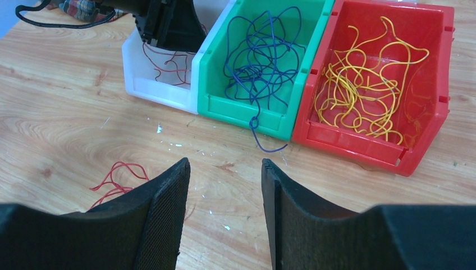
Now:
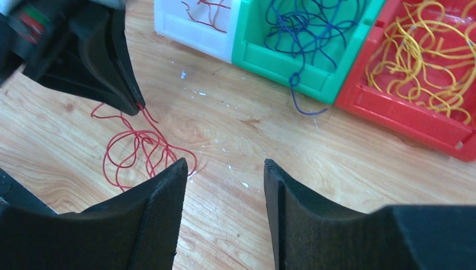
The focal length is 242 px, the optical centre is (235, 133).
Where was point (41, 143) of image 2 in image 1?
hidden
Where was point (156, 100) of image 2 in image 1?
[135, 156]
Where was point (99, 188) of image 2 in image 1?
hidden
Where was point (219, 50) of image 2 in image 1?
[186, 104]
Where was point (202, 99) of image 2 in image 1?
[179, 150]
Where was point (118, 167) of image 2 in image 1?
hidden
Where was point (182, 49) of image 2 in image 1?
[154, 106]
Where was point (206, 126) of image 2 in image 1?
hidden
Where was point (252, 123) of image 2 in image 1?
[228, 167]
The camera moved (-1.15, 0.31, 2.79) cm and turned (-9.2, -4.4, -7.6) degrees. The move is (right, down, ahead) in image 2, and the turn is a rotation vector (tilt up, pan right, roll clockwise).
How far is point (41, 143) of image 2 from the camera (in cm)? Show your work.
In image 1: hidden, so can't triangulate
Depth by eye ≈ 33.0 cm
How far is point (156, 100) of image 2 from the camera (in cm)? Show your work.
In image 1: (135, 156)
Lens distortion: small
Without the rotation = (135, 156) rotated by (9.2, 4.4, 7.6) degrees = (156, 105)
Disparity in y = 105 - 100 = 5 px, too small to triangulate
Depth by eye ≈ 31.6 cm
